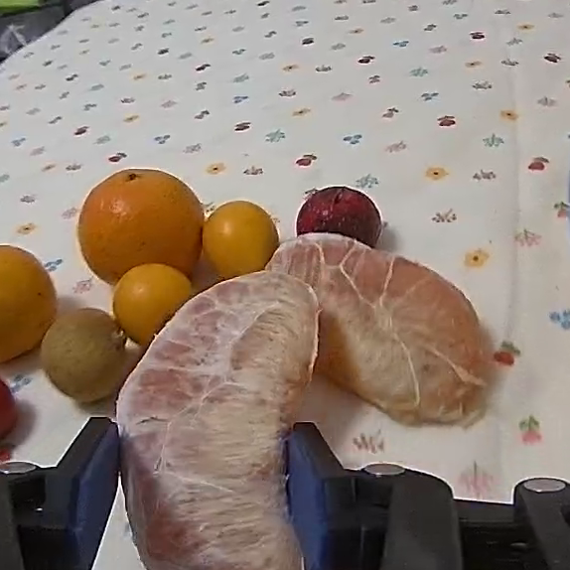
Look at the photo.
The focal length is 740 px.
Sweeping a ruler's edge top-to-bottom across the picture, which object does it meet first, the dark red fruit at pixel (336, 210) or the pomelo segment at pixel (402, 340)? the dark red fruit
If a crop mistakenly cut the pomelo segment out of the photo, which half was removed, right or left? right
Drag the pomelo segment horizontally toward the nearest side edge of the frame. Which of its sides is at the back, right or left? left
